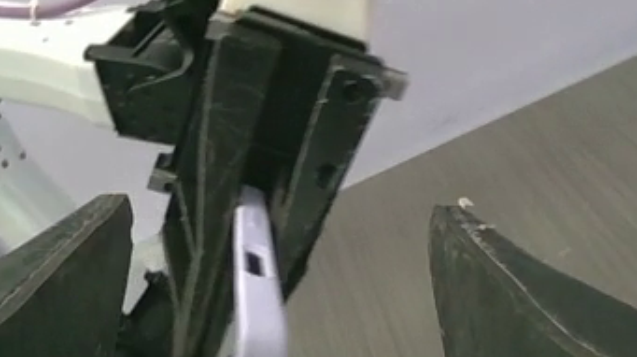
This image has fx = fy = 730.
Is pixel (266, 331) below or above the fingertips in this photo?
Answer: below
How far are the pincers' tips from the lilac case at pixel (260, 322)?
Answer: 4.5 centimetres
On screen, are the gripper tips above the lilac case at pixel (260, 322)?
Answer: yes
